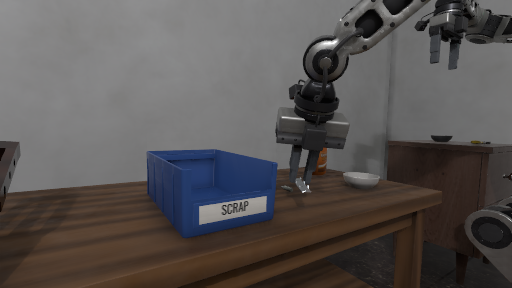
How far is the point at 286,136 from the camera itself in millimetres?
411

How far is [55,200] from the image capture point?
0.466 m

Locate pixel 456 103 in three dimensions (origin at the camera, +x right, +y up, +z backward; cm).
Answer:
(141.7, 28.6, -180.8)

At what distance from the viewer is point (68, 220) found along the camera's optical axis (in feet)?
1.227

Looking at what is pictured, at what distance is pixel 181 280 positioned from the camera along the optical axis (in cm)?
27.5

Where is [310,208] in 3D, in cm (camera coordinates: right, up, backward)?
(9.8, -11.6, -46.1)

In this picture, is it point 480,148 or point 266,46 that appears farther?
point 266,46

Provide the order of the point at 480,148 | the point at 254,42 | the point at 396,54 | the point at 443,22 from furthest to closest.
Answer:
the point at 396,54 → the point at 254,42 → the point at 480,148 → the point at 443,22

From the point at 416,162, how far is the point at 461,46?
1239 mm

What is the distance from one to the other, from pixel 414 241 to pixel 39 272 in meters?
0.707

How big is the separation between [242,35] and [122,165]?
903 mm

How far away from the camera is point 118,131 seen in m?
1.109

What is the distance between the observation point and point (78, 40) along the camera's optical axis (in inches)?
39.75

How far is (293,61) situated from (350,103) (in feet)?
2.048

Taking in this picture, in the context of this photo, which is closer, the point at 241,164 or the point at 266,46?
the point at 241,164

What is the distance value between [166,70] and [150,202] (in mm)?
887

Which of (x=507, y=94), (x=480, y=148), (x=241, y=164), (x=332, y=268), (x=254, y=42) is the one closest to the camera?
(x=241, y=164)

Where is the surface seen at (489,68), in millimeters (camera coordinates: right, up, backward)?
(1512, 489, -1657)

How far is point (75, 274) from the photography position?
24.3 cm

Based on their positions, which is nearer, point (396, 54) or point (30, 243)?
point (30, 243)

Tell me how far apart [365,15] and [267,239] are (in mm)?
315

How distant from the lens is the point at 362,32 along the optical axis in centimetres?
32.3

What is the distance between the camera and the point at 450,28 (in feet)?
2.309
